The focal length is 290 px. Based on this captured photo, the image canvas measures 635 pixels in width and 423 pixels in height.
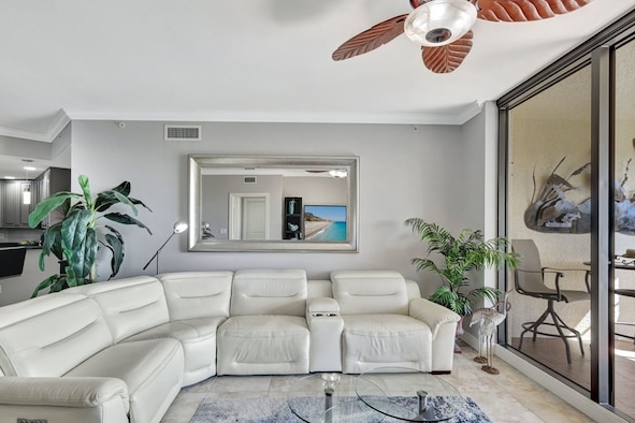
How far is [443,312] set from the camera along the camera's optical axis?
8.76 feet

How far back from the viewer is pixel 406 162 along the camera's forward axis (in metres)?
3.62

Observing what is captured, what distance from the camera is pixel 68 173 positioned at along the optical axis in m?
4.83

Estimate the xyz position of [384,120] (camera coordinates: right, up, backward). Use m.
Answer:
(0.79, 1.08, -3.56)

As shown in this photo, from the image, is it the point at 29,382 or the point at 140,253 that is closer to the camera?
the point at 29,382

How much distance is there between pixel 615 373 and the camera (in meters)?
2.10

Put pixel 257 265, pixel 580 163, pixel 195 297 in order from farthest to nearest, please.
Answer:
1. pixel 257 265
2. pixel 195 297
3. pixel 580 163

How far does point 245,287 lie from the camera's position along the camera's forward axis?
308 cm

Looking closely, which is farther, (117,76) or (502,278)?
(502,278)

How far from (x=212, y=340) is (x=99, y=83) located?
257 centimetres

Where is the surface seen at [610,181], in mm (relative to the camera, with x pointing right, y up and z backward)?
(2057, 204, -2113)

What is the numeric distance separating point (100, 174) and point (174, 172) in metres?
0.86

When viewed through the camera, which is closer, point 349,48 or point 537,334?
point 349,48

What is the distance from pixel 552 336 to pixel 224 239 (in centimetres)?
342

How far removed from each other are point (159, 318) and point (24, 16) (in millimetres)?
2409

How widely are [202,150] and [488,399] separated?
12.1 ft

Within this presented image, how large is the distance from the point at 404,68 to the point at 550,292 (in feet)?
7.62

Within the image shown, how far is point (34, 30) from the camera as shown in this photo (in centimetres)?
195

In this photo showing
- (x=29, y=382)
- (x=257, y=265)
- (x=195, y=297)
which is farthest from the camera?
(x=257, y=265)

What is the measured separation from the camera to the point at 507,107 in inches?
123

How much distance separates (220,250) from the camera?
11.4 ft

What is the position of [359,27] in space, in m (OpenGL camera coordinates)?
(0.27, 1.21, -1.97)

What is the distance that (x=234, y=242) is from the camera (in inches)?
137
